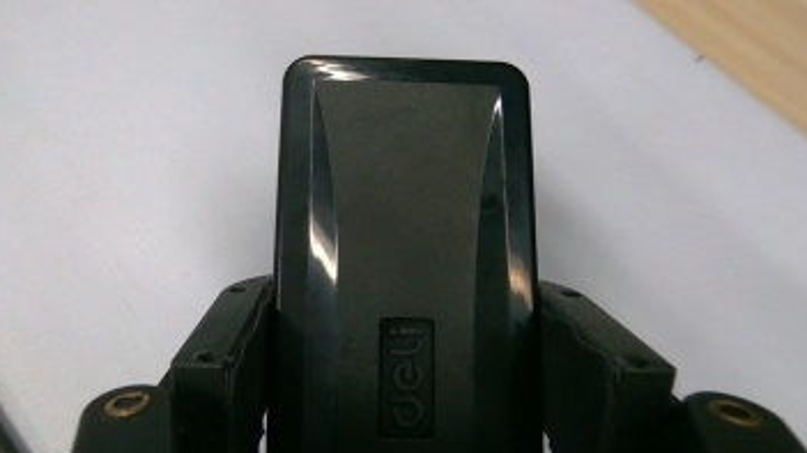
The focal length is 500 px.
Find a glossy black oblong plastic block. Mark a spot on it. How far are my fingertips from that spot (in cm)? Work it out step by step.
Where the fingertips would meet: at (385, 304), depth ≈ 11.2 cm
Glossy black oblong plastic block: at (405, 444), depth ≈ 7.3 cm
Forward = object depth − fingertip depth = 7.3 − 11.2 = -3.9 cm
Right of the fingertips ≈ 0.0 cm
Down from the fingertips ≈ 1.8 cm
Distance = √(forward² + right² + down²) = √((-3.9)² + 0.0² + 1.8²) = 4.3 cm
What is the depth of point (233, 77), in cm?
17.0
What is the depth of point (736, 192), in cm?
15.5
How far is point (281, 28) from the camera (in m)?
0.175
